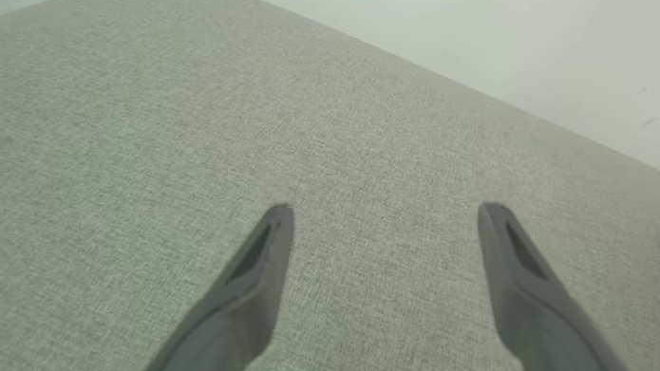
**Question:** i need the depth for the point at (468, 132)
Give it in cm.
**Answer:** I'd say 35 cm.

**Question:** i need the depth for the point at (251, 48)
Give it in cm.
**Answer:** I'd say 37 cm.

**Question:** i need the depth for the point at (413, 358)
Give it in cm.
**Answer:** I'd say 19 cm.

